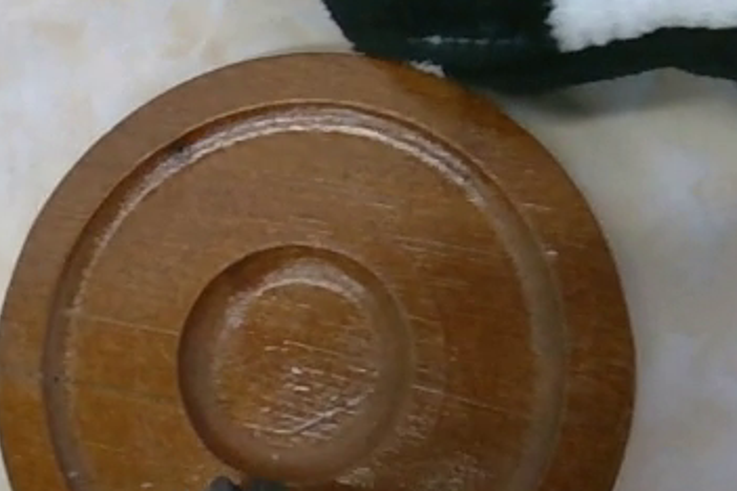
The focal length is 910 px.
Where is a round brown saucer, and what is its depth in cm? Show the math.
Location: (313, 311)
Edge pixels: (4, 302), (633, 380)
Size in pixels = sqrt((633 - 4)**2 + (380 - 302)**2) = 634 px
Actual size ~ 10.9 cm
Depth = focal length * actual size / size in pixels = 910 * 10.9 / 634 = 15.6 cm
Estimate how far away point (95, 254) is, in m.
0.165
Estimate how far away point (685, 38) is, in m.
0.120
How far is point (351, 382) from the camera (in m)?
0.154
